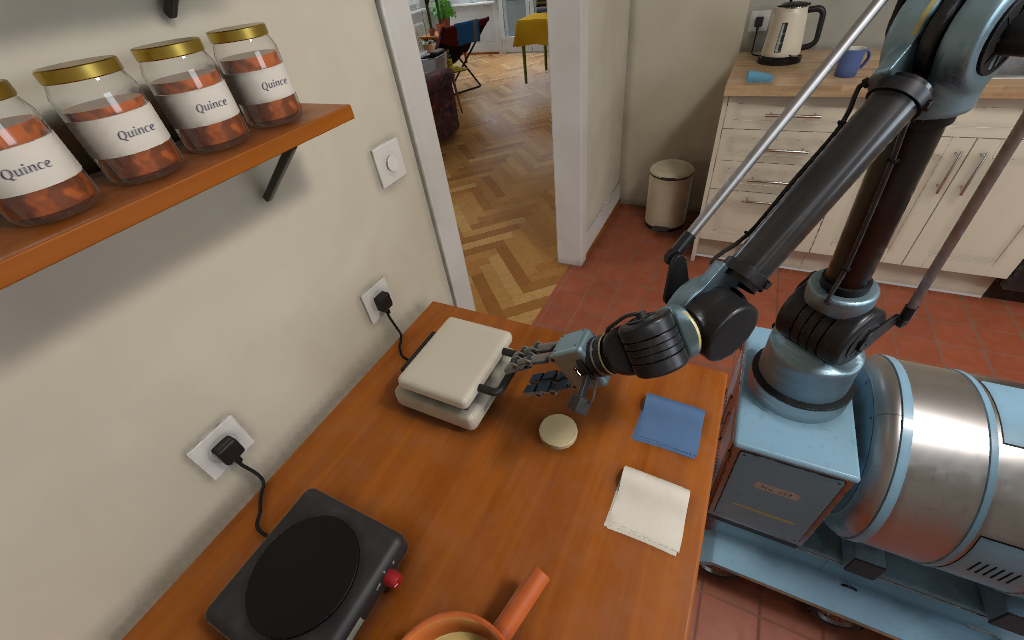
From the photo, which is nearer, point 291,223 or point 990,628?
point 291,223

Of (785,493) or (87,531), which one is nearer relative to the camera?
(87,531)

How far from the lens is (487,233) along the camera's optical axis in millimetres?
2883

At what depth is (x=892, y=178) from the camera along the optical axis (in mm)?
613

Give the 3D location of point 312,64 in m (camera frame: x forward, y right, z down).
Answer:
(0.726, -0.344, -0.440)

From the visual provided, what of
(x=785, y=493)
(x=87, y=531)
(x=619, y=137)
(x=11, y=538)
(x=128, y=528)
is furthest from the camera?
(x=619, y=137)

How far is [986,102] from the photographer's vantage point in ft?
4.94

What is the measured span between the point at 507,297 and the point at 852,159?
1.86 m

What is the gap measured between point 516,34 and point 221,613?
6337 mm

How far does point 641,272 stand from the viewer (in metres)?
2.37

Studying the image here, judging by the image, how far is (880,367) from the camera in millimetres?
925

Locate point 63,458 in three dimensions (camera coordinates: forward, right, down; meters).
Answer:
(0.542, -0.577, 0.178)

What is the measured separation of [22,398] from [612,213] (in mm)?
2781

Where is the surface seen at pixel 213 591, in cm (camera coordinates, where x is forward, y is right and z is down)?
(65.8, -46.6, 42.4)

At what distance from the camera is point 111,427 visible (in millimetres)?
581

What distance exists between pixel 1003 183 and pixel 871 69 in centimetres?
66.4

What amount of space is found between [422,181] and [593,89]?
54.65 inches

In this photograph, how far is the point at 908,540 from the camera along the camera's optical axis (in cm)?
83.9

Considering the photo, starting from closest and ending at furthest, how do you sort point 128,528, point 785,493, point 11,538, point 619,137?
point 11,538
point 128,528
point 785,493
point 619,137

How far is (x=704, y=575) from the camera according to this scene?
1.25 m

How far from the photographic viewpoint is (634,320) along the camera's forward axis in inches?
23.34

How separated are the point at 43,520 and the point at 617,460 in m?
0.81
